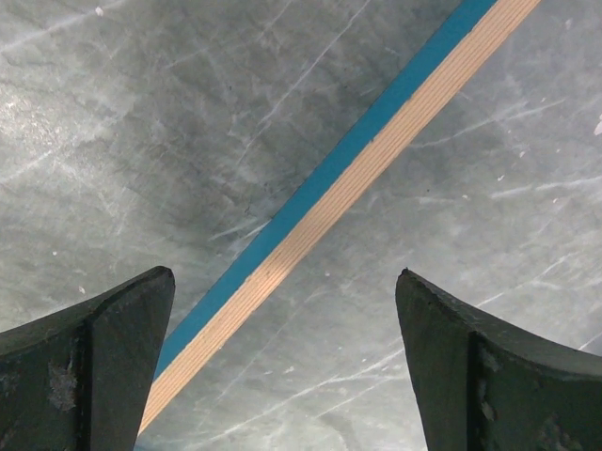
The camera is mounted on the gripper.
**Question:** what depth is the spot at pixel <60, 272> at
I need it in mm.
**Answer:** approximately 179 mm

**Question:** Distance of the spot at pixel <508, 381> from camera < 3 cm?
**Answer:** no

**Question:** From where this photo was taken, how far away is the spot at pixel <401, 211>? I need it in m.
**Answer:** approximately 0.209 m

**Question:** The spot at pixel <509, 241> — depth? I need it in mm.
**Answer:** approximately 240 mm

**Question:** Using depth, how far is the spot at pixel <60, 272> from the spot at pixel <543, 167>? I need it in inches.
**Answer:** approximately 9.7 in

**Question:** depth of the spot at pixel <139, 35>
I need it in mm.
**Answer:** approximately 143 mm

